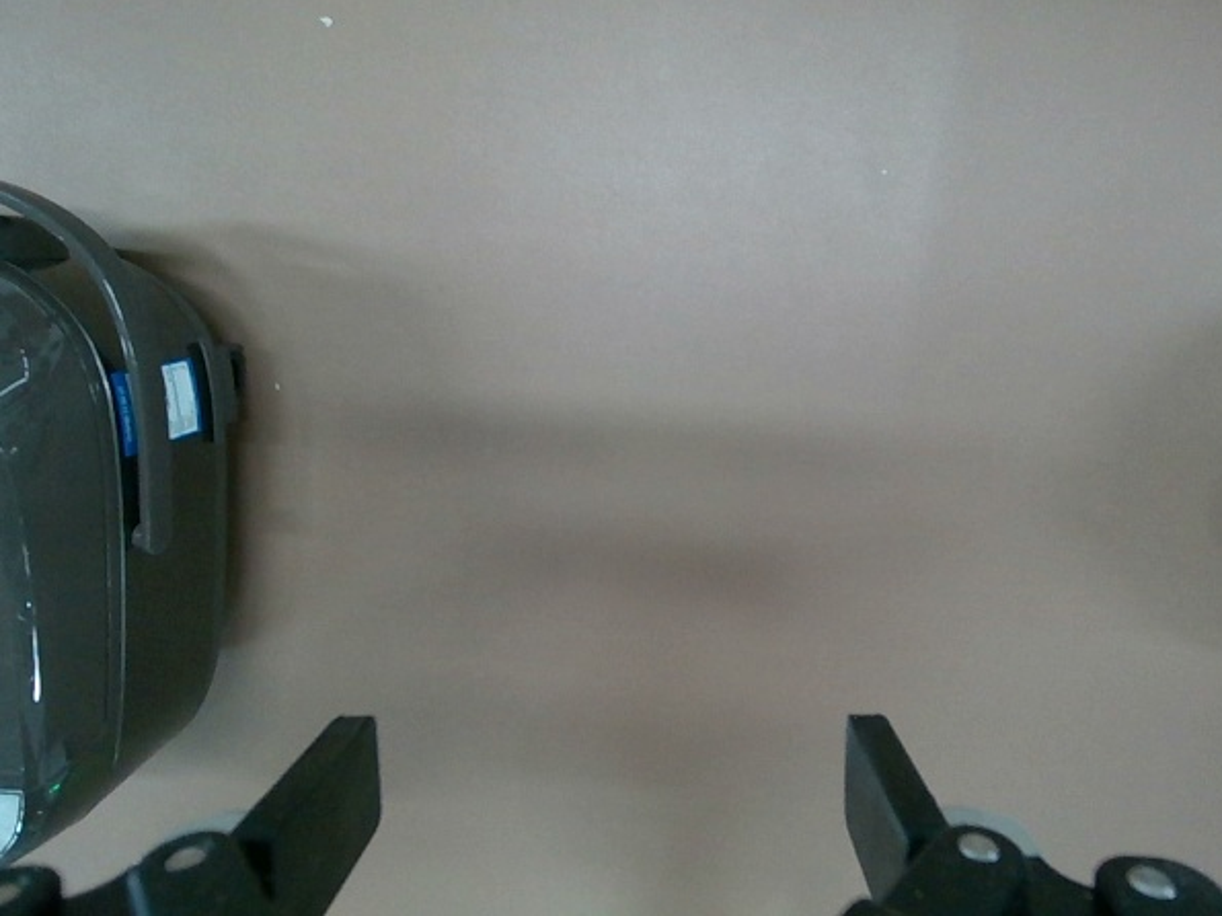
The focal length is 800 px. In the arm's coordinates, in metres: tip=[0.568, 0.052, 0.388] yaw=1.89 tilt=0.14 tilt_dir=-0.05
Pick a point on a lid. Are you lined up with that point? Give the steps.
Lid: at (62, 524)
Spot straight below the gripper: (677, 397)
Offset right in the image ≈ -0.318 m
Offset up in the image ≈ -0.035 m
Image right, in the arm's axes = (cos(yaw), sin(yaw)) = (cos(1.89), sin(1.89)) = (-0.314, 0.949)
Image up, in the arm's axes = (-sin(yaw), cos(yaw)) = (-0.949, -0.314)
Move = offset right × image right + offset up × image up = -0.318 × (-0.314, 0.949) + (-0.035) × (-0.949, -0.314) = (0.133, -0.291) m
Goal = tip + move = (0.568, 0.052) + (0.133, -0.291) = (0.701, -0.239) m
Length of the move = √(0.133² + (-0.291)²) = 0.320 m
Lined up (within 0.02 m)? 0.320 ≥ 0.02, so no
